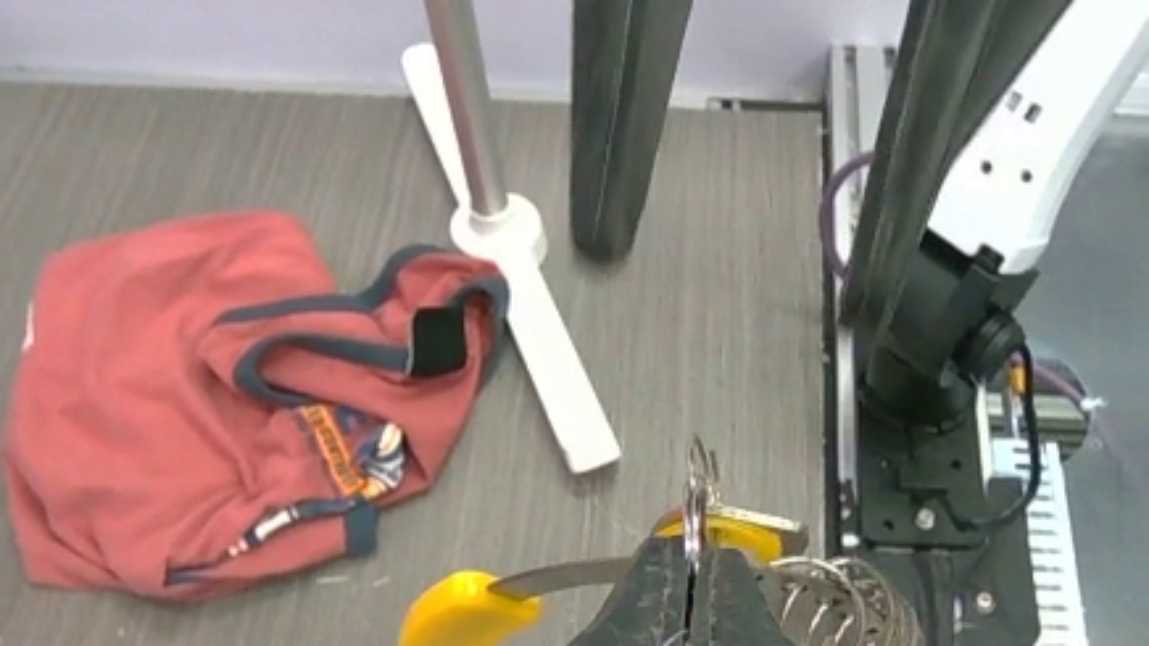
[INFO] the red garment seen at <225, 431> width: 10 inches
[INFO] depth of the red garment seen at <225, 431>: 22 inches
